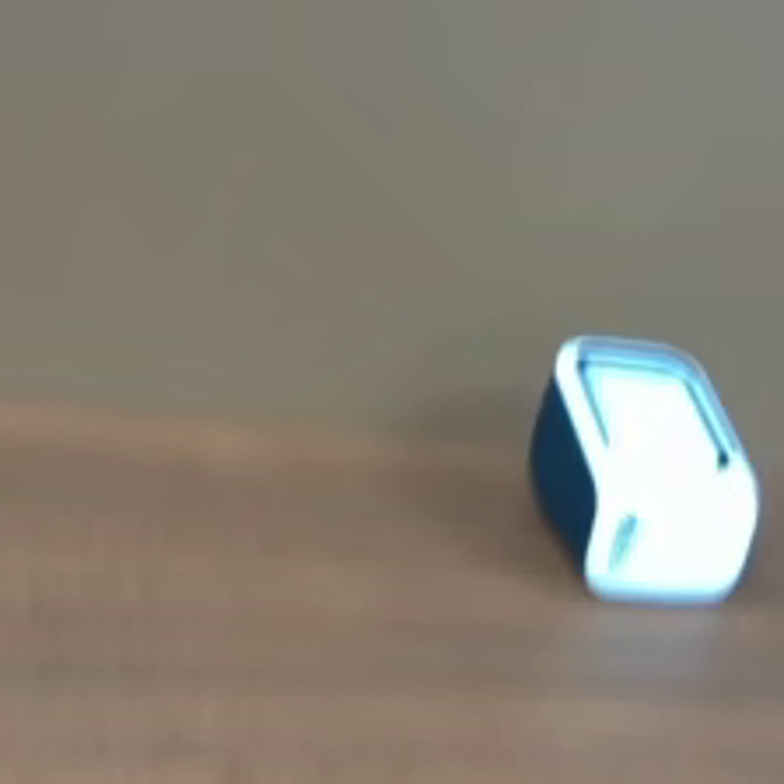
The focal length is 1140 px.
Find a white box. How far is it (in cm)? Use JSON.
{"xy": [652, 474], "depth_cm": 55.4}
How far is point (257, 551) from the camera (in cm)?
55.2
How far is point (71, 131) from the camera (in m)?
0.578
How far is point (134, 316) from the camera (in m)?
0.634
